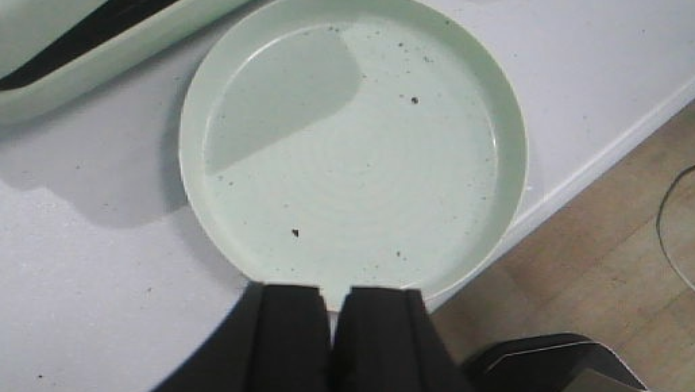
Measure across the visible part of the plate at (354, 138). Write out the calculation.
Real size ≈ 18.4 cm
Edge pixels: (180, 164), (524, 132)
Size in the image = √((524 - 180)² + (164 - 132)²) = 345 px
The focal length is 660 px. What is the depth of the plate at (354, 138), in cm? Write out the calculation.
Distance from the camera = focal length · real size / size in the image = 660 · 18.4 / 345 = 35.2 cm
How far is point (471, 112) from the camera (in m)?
0.374
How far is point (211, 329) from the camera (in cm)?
33.0
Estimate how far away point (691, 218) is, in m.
1.229
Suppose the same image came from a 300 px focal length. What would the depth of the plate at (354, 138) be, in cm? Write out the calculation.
Distance from the camera = focal length · real size / size in the image = 300 · 18.4 / 345 = 16.0 cm
